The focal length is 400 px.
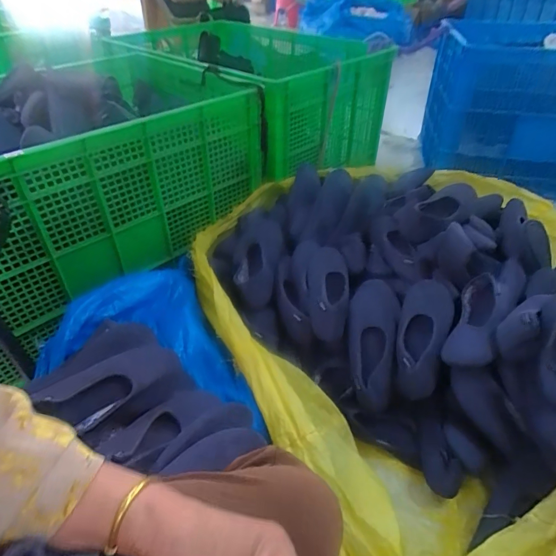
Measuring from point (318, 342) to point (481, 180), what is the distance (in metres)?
0.863

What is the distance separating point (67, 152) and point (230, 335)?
49.9 cm

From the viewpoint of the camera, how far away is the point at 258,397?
72.6 centimetres

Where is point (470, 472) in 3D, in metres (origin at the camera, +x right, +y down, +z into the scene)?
(0.376, 0.380, 0.786)

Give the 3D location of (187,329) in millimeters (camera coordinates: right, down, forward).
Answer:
(-192, 110, 856)

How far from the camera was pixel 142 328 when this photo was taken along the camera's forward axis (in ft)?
2.285

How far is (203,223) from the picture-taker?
1170mm

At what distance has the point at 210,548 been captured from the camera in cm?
24.2

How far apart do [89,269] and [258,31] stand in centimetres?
165.0

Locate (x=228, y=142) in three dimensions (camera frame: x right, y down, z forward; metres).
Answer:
(-0.137, -0.374, 1.111)

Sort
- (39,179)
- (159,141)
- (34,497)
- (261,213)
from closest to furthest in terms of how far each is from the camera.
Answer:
(34,497)
(39,179)
(159,141)
(261,213)

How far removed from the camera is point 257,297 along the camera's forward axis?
99.6cm

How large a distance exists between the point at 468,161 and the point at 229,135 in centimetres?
107.0

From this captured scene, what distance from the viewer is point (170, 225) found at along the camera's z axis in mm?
1098

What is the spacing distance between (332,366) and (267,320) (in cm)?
19.2

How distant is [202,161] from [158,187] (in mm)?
140

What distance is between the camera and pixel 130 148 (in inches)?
35.47

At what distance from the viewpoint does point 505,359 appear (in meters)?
0.765

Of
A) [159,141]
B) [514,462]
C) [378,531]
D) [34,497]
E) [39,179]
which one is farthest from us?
[159,141]

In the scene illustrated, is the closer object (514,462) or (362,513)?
(362,513)

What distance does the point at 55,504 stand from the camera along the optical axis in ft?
0.836

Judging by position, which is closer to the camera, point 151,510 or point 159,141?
point 151,510
